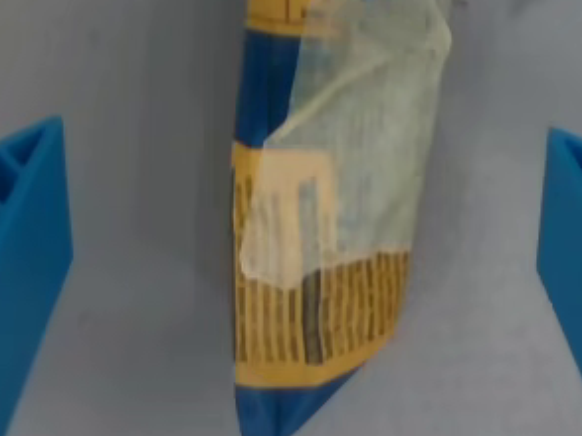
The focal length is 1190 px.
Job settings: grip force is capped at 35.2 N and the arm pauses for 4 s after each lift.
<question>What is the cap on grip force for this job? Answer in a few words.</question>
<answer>35.2 N</answer>
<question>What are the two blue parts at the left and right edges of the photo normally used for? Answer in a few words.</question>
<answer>grasping and holding objects</answer>
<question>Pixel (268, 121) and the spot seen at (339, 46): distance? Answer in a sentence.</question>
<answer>In the real scene, pixel (268, 121) and the spot seen at (339, 46) are separated by 0.020 m, point to point.</answer>
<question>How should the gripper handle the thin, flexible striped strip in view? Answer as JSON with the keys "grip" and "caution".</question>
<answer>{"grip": "gentle pinch across its width", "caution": "avoid pulling hard, as it may tear or crease"}</answer>
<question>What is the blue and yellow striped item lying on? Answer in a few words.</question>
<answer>a plain grey surface</answer>
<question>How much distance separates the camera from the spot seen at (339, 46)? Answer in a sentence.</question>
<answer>The distance between the camera and the spot seen at (339, 46) comes out to 0.205 m.</answer>
